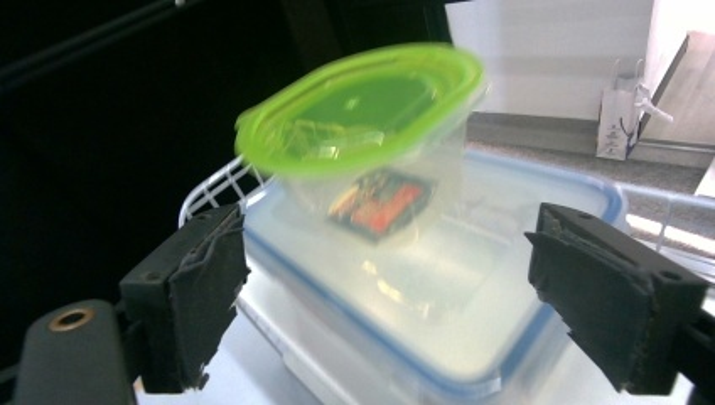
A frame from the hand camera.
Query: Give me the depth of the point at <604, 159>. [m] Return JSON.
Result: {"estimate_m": 1.39}
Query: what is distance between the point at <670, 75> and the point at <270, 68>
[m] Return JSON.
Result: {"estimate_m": 1.67}
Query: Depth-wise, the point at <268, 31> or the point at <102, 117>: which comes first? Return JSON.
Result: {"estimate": "point at <102, 117>"}
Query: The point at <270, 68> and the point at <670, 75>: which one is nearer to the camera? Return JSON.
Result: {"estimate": "point at <270, 68>"}
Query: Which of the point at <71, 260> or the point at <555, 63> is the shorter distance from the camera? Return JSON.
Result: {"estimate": "point at <71, 260>"}
